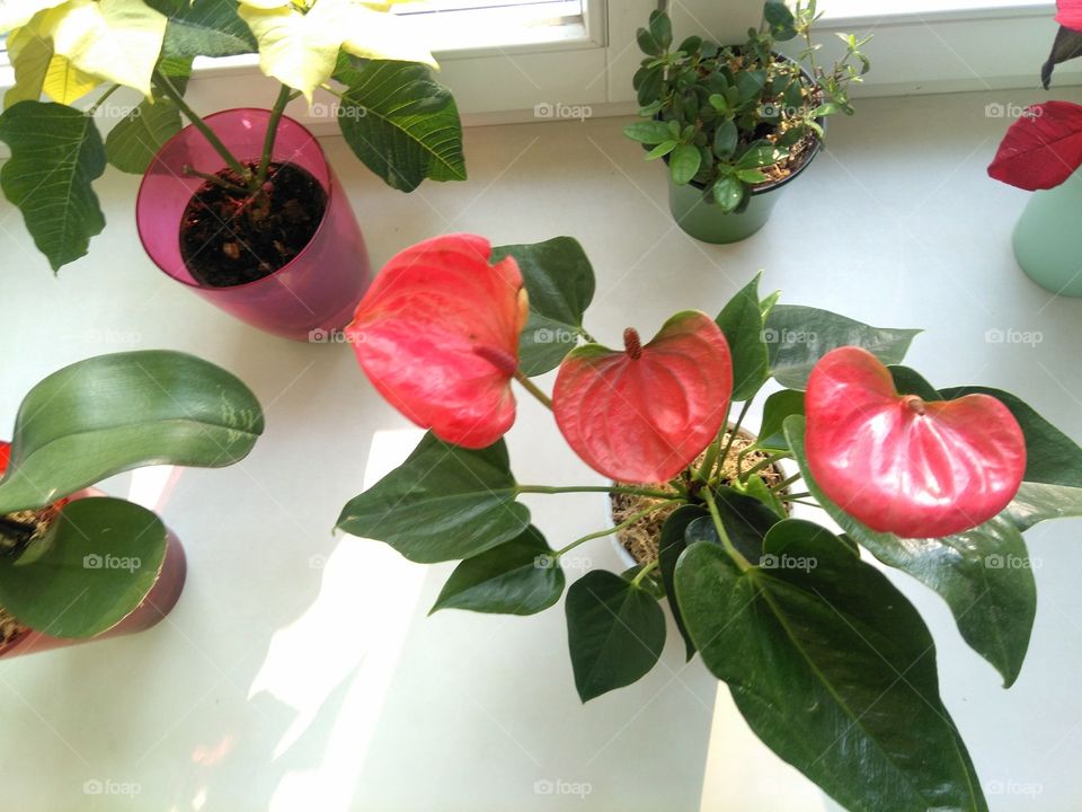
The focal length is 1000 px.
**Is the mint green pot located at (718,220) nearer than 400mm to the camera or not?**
No

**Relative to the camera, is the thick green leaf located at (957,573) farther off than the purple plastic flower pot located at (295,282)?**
No

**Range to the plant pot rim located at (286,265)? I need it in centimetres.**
58.8cm

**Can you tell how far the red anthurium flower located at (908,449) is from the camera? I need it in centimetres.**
39.1cm

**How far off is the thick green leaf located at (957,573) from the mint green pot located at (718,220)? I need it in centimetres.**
31.0cm

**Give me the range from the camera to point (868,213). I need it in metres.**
0.697m

